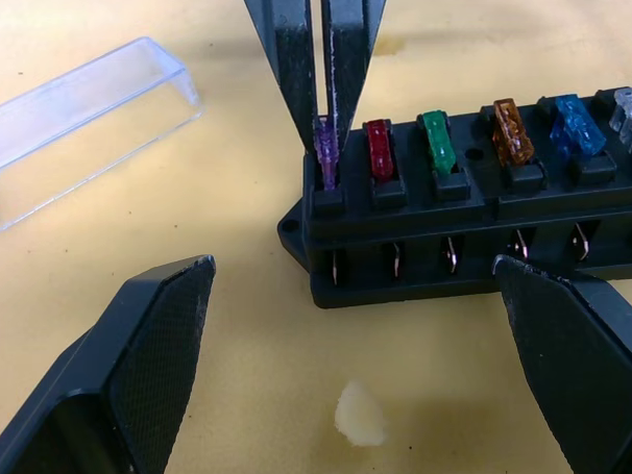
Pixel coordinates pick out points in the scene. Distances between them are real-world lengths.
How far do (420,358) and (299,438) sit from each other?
3.6 centimetres

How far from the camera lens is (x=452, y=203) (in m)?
0.10

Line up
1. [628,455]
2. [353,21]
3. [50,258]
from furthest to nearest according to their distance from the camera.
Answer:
[50,258]
[353,21]
[628,455]

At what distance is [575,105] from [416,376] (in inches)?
3.20

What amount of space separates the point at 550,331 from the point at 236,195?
0.10m

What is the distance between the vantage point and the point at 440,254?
0.368 feet

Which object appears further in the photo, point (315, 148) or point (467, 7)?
point (467, 7)

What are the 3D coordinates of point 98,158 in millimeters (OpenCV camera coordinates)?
(-88, -32, 164)

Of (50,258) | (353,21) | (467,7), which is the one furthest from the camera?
(467,7)

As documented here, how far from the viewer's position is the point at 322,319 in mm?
115

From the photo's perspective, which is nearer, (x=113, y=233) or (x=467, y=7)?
(x=113, y=233)

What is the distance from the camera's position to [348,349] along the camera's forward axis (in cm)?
10.9

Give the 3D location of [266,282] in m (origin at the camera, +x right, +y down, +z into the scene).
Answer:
(-0.015, 0.014, 0.123)

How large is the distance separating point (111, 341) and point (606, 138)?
0.12m

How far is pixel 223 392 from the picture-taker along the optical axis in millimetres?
105

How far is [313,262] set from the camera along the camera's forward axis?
10.9 cm

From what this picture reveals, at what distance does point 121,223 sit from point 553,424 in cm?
13.7

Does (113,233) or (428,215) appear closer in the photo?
(428,215)

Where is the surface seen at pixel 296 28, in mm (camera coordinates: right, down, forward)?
(-4, -46, 90)

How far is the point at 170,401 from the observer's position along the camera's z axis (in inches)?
2.90

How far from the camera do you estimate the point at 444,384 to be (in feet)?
0.33

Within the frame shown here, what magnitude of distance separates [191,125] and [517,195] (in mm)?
128

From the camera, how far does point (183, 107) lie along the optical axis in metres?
0.18
